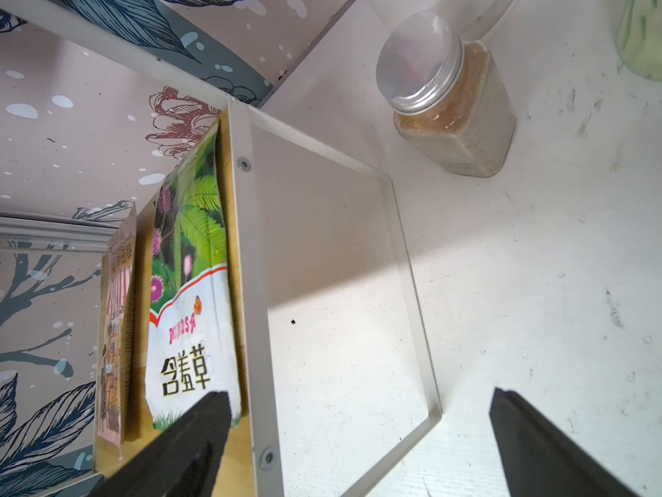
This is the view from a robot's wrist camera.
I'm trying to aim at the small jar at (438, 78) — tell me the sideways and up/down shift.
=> Go 3.6 centimeters right and 9.5 centimeters up.
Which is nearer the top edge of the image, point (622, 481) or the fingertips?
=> The fingertips are nearer the top of the image than point (622, 481).
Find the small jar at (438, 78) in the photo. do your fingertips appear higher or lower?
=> In the photo, the fingertips appear lower than the small jar at (438, 78).
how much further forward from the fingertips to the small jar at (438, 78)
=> 8.9 centimeters from the fingertips.
